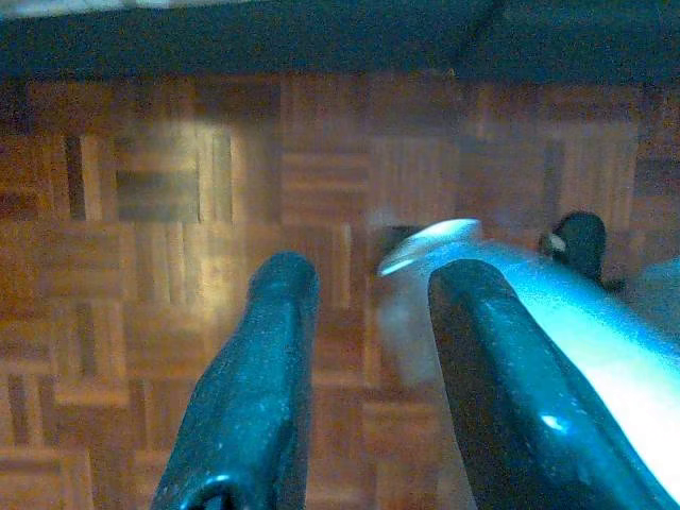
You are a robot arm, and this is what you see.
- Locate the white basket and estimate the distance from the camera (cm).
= no white basket in view
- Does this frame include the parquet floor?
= yep
